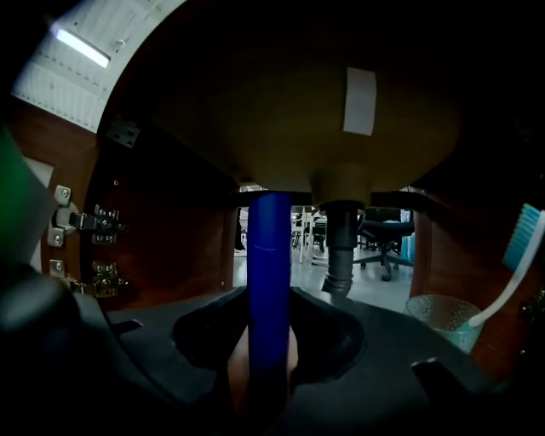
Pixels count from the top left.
What's the difference between how far the spot at (x=220, y=260) is and how far the spot at (x=164, y=283) is from the camera? (in cm) Answer: approx. 17.0 centimeters
I'd like the distance from the camera to the spot at (x=364, y=287). (in cm) Answer: approx. 66.2 centimeters
Of the two, the spot at (x=226, y=211) and the spot at (x=163, y=273), which is closest to the camera? Answer: the spot at (x=163, y=273)
Estimate the distance from the camera to the spot at (x=206, y=266). (in cm) Answer: approx. 29.6 centimeters
How far does the spot at (x=209, y=283) lie from the point of view of this shot? (in cm) Answer: approx. 30.3 centimeters
